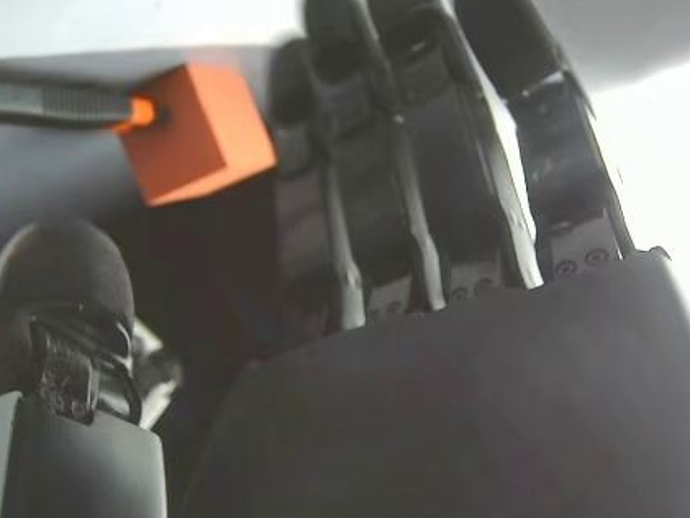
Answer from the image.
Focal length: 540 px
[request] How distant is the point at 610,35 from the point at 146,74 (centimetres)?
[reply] 29.0
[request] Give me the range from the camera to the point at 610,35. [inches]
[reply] 13.6
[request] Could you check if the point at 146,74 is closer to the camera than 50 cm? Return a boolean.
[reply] true
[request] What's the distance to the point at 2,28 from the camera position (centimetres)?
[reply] 17.0
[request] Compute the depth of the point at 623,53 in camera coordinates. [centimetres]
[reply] 34.4
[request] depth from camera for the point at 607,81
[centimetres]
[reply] 35.5
